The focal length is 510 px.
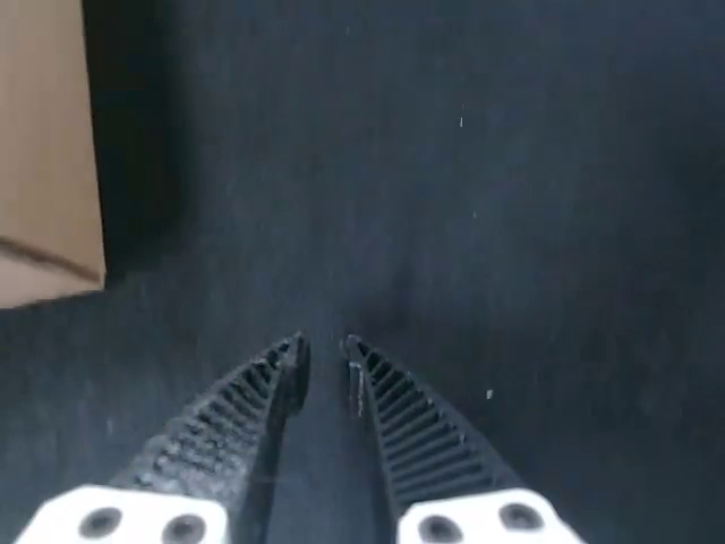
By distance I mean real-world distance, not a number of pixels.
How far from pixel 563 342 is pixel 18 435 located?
0.585 ft

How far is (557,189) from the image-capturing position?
168mm

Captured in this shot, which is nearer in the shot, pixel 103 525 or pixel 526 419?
pixel 103 525

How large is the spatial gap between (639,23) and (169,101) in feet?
0.535

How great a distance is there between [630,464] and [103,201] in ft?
0.620

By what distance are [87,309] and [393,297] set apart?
102 mm

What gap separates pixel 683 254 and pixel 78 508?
172 millimetres

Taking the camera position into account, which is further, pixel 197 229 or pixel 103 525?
pixel 197 229

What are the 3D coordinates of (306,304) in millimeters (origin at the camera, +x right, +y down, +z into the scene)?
(-16, 12, 168)

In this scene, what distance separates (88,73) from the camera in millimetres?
184

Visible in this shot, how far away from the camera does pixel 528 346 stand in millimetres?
162

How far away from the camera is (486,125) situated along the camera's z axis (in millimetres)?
173

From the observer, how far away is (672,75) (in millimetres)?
170

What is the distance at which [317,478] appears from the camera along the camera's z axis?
0.160 meters

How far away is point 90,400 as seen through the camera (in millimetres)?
169

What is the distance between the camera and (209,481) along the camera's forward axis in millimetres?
85

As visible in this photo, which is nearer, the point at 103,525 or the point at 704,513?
the point at 103,525

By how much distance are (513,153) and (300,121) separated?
73mm

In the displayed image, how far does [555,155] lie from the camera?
0.556ft

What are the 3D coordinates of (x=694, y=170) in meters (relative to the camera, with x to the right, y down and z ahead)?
(0.109, -0.031, 0.165)

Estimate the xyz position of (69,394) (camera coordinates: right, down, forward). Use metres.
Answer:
(-0.094, 0.042, 0.170)
